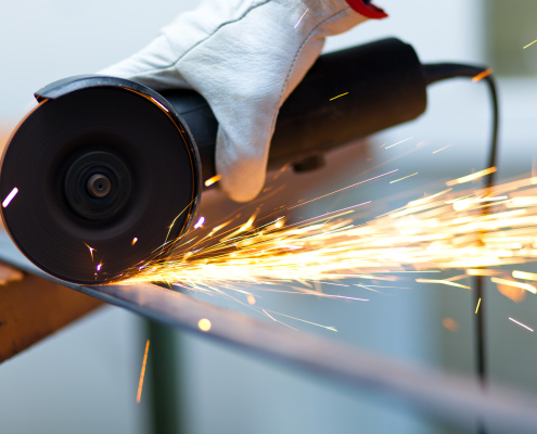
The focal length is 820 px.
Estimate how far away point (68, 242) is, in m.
0.498
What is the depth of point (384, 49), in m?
0.570
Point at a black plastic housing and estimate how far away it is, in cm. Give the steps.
Pixel: (317, 107)
Edges: (195, 138), (423, 77)
Apparent span = sqrt((423 - 195)**2 + (138 - 77)**2) = 236 px
Real span ~ 16.0 cm
Distance = focal length * real span / apparent span = 820 * 16.0 / 236 = 55.6 cm
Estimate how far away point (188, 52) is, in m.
0.541
